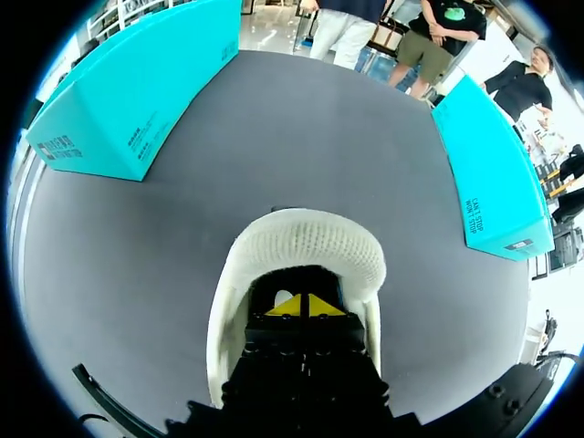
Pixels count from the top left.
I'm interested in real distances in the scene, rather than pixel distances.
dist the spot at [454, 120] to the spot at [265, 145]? 33.8 cm
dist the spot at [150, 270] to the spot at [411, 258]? 25.9 cm
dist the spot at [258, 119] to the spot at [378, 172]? 15.0 cm
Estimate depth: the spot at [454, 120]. 23.5 cm
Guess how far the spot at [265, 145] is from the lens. 18.3 cm
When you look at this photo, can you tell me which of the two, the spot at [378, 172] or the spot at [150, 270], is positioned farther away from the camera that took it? the spot at [378, 172]
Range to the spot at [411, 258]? 18.2 cm
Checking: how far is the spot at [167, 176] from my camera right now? 15.1 cm
